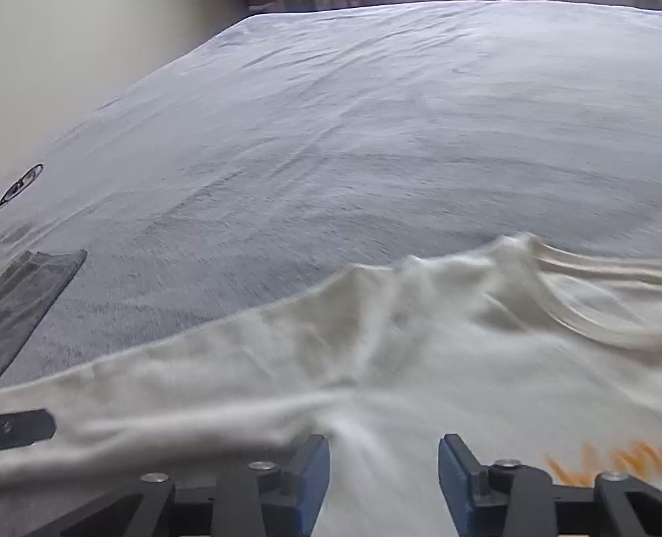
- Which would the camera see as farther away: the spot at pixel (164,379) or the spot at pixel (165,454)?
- The spot at pixel (164,379) is deeper.
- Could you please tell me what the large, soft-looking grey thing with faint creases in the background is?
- A grey fabric cover or blanket
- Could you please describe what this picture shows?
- A cream long-sleeved top lies spread on a soft grey fabric surface, with dark gripper fingers in the foreground and a folded grey cloth at the left.
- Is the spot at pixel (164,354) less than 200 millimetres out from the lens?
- no
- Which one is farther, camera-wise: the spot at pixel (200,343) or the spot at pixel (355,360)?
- The spot at pixel (200,343), it's more distant.
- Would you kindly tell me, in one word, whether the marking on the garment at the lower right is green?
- Orange
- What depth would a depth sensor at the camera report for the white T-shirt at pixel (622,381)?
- It's roughly 220 millimetres from the lens.
